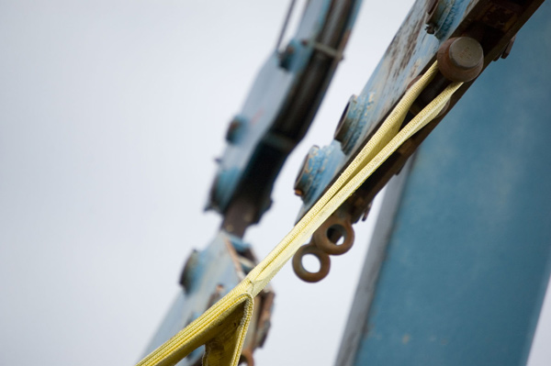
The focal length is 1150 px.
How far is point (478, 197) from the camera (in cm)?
248.5
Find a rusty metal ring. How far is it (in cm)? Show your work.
Location: (333, 236)
Endpoints: (312, 242), (353, 229)
Apparent size = √((353 - 312)² + (242 - 229)²) = 43 px
Physical size ≈ 7.9 cm
Distance from the camera = focal length · physical size / apparent size = 1150 · 7.9 / 43 = 211.3 cm
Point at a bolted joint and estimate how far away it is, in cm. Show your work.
Location: (311, 171)
Endpoints: (300, 197), (323, 148)
Apparent size = √((323 - 300)² + (197 - 148)²) = 54 px
Physical size ≈ 11.0 cm
Distance from the camera = focal length · physical size / apparent size = 1150 · 11.0 / 54 = 234.3 cm
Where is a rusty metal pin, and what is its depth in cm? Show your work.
Location: (460, 59)
Endpoints: (438, 65), (483, 52)
Apparent size = √((483 - 438)² + (65 - 52)²) = 47 px
Physical size ≈ 7.2 cm
Distance from the camera = focal length · physical size / apparent size = 1150 · 7.2 / 47 = 176.2 cm
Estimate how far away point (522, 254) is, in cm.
243.6
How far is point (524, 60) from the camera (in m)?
2.525
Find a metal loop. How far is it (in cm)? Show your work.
Location: (307, 272)
Endpoints: (298, 249), (323, 278)
Apparent size = √((323 - 298)² + (278 - 249)²) = 38 px
Physical size ≈ 7.3 cm
Distance from the camera = focal length · physical size / apparent size = 1150 · 7.3 / 38 = 220.9 cm
